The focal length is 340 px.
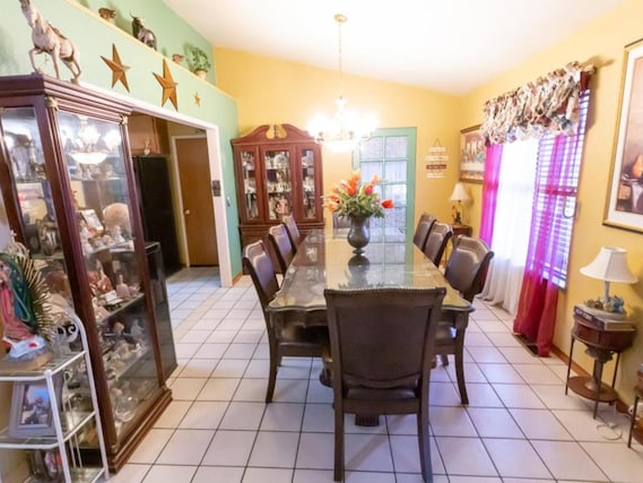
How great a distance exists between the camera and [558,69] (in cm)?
236

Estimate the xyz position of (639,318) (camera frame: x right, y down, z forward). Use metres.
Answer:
(1.73, 0.42, 1.91)

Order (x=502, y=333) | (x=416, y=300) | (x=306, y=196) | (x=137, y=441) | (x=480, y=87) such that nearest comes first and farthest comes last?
1. (x=416, y=300)
2. (x=137, y=441)
3. (x=502, y=333)
4. (x=480, y=87)
5. (x=306, y=196)

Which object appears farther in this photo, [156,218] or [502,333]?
[156,218]

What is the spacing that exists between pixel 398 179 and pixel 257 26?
2.48 metres

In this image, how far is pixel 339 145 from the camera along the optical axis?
308 centimetres

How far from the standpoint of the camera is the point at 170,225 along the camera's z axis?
196 inches

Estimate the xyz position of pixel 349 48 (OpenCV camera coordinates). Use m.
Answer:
(0.29, -1.98, 3.54)

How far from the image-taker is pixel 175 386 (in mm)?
2357

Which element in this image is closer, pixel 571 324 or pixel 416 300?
pixel 416 300

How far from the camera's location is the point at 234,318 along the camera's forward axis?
134 inches

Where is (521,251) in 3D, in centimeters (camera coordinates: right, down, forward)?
(175, 9, 305)

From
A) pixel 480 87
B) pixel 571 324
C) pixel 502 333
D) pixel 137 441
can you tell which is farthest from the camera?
pixel 480 87

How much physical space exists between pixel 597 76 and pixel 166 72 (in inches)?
124

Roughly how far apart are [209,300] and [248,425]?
2166 mm

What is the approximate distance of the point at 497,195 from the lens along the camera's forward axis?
3.44 m

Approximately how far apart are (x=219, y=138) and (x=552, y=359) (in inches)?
152

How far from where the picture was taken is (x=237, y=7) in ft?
9.88

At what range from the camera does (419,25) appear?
8.89ft

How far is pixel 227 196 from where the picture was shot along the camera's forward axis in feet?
14.2

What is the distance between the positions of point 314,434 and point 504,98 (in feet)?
10.1

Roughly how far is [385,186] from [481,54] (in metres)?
1.97

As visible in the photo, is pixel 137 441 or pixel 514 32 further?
pixel 514 32
